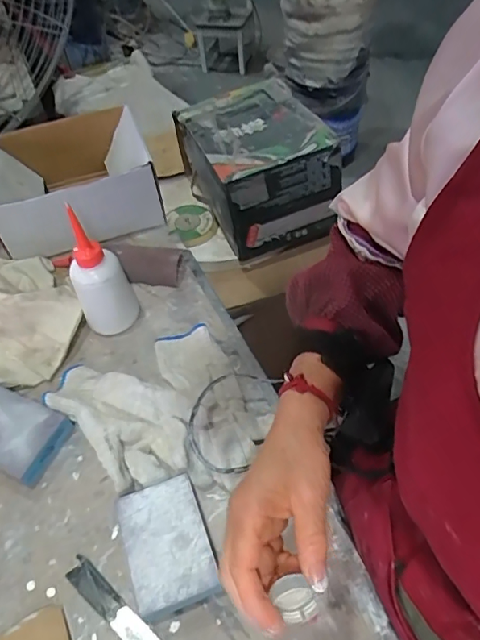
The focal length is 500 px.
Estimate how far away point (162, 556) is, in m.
0.415
